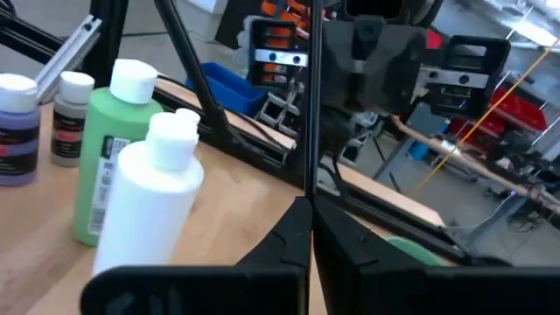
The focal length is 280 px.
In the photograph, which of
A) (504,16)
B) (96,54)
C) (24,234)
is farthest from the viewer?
(504,16)

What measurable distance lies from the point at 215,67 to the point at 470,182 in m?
3.834

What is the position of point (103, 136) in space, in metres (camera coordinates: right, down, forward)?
(-0.121, -0.017, 0.193)

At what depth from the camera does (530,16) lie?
371.8 centimetres

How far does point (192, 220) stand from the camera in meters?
0.323

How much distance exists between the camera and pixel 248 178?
44.0 cm

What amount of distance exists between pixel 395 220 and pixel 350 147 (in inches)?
62.97

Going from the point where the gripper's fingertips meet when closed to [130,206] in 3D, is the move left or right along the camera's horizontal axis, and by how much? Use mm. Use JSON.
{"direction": "left", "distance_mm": 94}

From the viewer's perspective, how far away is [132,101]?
0.193 m

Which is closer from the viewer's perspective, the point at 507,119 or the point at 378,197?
the point at 378,197

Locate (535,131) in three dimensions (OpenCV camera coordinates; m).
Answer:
(3.564, -0.403, 3.945)

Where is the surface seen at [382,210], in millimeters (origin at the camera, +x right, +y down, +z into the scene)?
(188, 93, 526)

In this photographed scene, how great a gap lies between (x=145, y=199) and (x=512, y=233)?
429.3cm

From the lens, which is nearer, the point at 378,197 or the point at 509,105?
the point at 378,197

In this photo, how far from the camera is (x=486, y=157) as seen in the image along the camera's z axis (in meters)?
2.234

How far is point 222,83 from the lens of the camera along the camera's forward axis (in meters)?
2.213

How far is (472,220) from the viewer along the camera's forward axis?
287.0cm

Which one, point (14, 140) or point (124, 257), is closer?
point (124, 257)

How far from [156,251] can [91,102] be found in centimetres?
10.8

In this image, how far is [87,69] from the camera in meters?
0.427

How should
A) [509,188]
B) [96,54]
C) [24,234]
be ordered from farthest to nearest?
[509,188] > [96,54] > [24,234]

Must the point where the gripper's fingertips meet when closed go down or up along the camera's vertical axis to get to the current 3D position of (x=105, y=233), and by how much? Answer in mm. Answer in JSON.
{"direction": "down", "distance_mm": 27}

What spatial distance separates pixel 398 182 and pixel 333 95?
2.893m

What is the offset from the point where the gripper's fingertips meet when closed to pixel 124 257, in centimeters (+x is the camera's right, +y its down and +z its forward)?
(-10.9, 4.3, 6.9)

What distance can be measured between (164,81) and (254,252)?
580mm

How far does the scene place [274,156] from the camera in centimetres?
51.1

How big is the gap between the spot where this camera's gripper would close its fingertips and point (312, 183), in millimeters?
10
